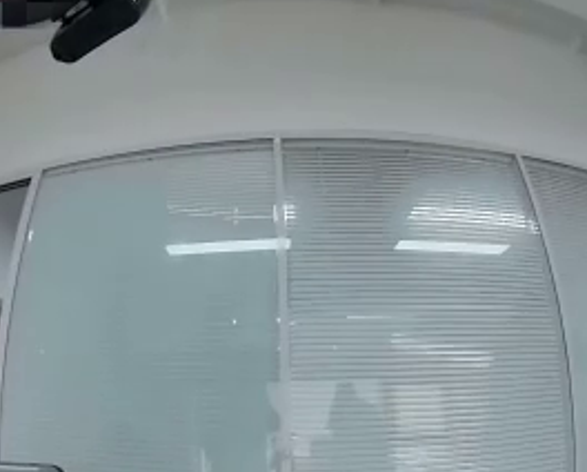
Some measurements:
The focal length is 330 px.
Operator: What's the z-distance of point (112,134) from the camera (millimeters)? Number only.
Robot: 1449
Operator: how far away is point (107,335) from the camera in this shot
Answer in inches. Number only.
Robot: 40.0
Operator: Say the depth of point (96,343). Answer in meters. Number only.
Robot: 0.997
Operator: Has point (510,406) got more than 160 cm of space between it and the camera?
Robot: No
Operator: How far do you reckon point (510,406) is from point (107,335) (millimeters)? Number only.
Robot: 1435
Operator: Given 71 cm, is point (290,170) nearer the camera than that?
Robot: No
